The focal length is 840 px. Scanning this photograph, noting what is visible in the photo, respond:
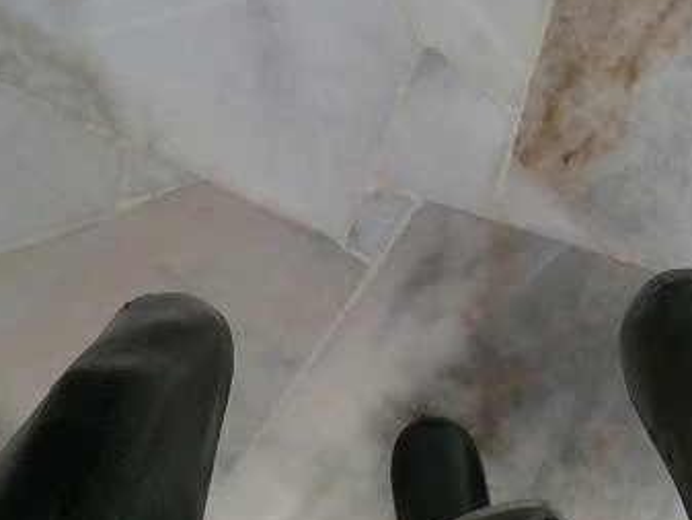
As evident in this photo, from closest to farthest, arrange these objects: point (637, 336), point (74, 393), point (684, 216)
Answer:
point (74, 393) → point (637, 336) → point (684, 216)

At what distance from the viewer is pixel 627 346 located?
104 millimetres

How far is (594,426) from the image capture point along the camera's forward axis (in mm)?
624

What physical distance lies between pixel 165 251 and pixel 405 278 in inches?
7.40

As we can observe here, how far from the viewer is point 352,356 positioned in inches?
25.19

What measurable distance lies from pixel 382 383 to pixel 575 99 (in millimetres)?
264

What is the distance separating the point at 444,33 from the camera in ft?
2.110

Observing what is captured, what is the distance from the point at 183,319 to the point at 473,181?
1.834ft

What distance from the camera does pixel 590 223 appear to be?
0.630m

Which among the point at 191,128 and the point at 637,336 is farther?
the point at 191,128

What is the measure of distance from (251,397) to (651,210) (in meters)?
0.340

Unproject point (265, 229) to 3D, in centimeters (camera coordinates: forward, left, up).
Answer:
(64.9, 6.0, 2.3)

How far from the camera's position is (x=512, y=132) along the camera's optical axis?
0.637 meters

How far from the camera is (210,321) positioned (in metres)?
0.100

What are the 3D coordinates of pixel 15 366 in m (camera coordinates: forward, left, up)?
(0.661, 0.258, -0.085)

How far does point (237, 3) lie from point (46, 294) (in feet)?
0.894

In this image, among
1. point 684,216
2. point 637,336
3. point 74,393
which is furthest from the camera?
point 684,216

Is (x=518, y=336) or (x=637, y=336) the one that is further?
(x=518, y=336)

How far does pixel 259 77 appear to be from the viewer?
65.4 centimetres

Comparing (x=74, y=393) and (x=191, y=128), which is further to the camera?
(x=191, y=128)

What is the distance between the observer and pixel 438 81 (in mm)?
642

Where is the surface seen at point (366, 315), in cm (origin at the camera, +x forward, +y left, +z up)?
(64.0, -1.7, -4.4)

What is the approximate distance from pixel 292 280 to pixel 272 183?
0.251ft
